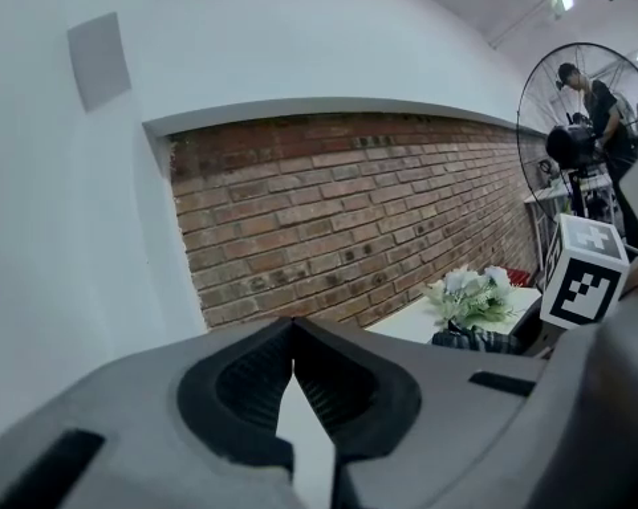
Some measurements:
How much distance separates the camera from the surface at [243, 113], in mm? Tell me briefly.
The depth of the surface at [243, 113] is 482 mm.
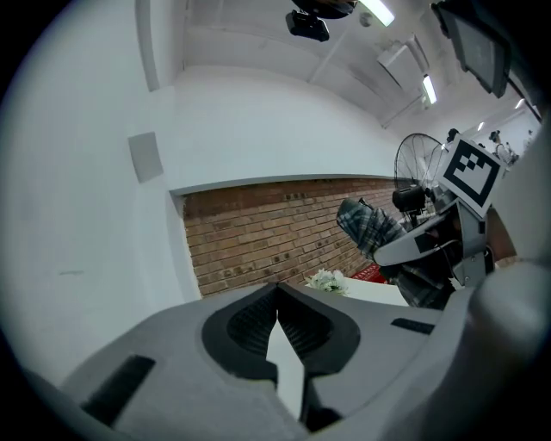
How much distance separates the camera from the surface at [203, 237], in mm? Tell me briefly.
The depth of the surface at [203, 237] is 728 mm.
